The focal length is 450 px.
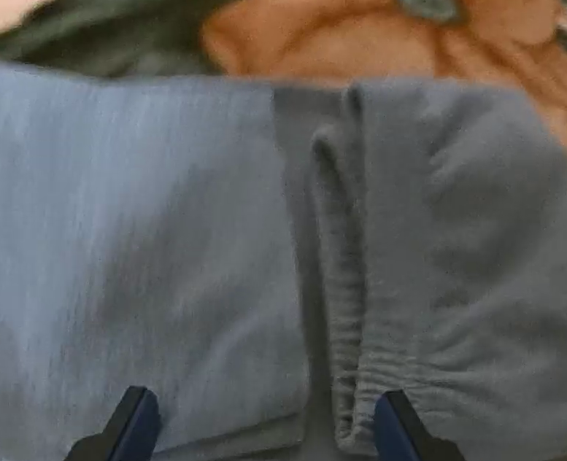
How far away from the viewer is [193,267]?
0.493ft

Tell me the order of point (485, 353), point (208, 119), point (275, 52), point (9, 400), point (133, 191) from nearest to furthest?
point (9, 400) → point (485, 353) → point (133, 191) → point (208, 119) → point (275, 52)

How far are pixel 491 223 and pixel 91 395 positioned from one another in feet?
0.50

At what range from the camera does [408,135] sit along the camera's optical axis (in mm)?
167

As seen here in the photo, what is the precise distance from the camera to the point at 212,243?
6.17 inches

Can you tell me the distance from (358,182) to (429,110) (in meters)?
0.05

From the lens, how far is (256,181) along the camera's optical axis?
175 millimetres

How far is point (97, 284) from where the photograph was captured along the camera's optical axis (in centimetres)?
14.0

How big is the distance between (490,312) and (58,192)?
6.43 inches

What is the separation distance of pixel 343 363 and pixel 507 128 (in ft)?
0.43

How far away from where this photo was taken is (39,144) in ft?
0.52

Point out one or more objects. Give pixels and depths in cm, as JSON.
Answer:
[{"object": "pants", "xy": [166, 252], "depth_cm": 15.2}]

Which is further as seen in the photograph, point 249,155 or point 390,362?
point 249,155

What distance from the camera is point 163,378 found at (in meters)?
0.13

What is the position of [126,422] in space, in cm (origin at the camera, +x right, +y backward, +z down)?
(-3.6, -9.2, 4.4)

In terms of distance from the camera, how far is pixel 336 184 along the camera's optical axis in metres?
0.17

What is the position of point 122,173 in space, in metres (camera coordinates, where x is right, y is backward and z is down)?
(-0.062, -0.166, -0.023)
